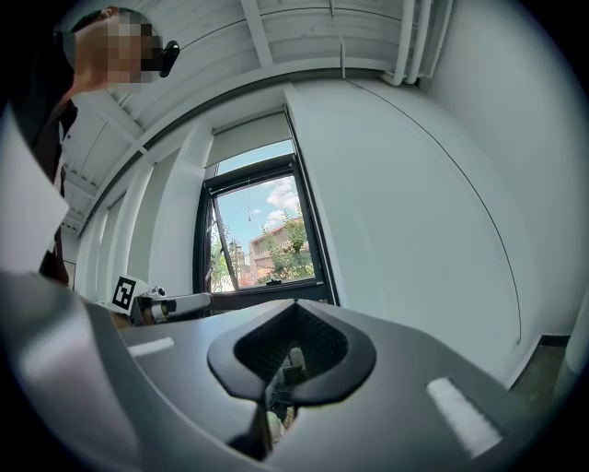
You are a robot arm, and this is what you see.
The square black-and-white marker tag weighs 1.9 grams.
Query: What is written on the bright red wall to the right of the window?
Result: The wall to the right of the window is white, not red, and no writing can be seen on it.
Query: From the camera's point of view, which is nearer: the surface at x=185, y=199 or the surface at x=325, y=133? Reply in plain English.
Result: The surface at x=325, y=133 is the nearer one.
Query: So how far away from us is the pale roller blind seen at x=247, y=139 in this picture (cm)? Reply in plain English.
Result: 94.2cm, roughly.
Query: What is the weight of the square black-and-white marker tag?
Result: 1.9 grams
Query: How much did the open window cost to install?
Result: The photo can't show what the window cost to install.
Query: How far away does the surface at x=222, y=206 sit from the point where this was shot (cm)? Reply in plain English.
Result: The camera is 98.5cm from the surface at x=222, y=206.
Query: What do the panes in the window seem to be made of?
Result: Clear glass
